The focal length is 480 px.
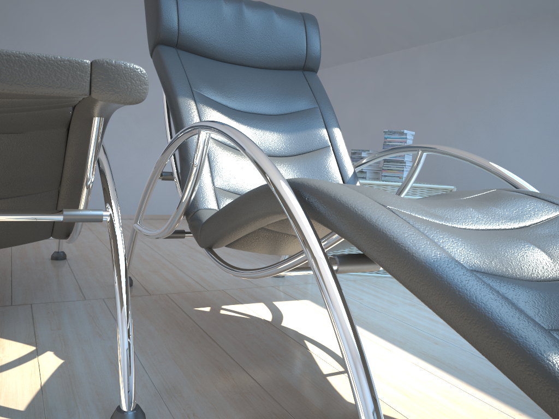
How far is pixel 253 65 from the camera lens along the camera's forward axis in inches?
78.1

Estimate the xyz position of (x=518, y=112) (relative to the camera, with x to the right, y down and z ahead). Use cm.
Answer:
(142, -58, 289)

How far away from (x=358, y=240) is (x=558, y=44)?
102 inches

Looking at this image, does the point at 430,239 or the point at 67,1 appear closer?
the point at 430,239

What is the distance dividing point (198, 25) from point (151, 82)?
245 cm

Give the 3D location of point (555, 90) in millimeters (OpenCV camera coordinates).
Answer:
(1534, -663, 2691)

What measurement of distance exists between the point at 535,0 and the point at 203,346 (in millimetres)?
2577

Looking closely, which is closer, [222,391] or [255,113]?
[222,391]

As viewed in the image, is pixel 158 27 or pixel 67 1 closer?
pixel 158 27

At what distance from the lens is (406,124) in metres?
3.70

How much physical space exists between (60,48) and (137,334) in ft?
9.97

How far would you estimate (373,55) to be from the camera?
403 centimetres

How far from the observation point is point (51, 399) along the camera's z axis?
1.12 metres

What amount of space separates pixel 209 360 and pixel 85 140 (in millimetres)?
692

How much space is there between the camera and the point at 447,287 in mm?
619

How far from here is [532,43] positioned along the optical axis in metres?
2.81

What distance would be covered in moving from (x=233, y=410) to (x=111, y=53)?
356 cm

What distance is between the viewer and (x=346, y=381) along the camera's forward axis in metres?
1.31

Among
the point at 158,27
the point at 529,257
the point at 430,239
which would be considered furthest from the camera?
the point at 158,27

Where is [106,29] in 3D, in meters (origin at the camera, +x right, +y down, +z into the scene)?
(-1.40, -1.45, 3.91)

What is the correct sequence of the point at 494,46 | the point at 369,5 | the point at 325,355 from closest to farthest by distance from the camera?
the point at 325,355
the point at 494,46
the point at 369,5

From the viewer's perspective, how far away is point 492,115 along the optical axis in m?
3.04

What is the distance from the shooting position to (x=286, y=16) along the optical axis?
81.0 inches
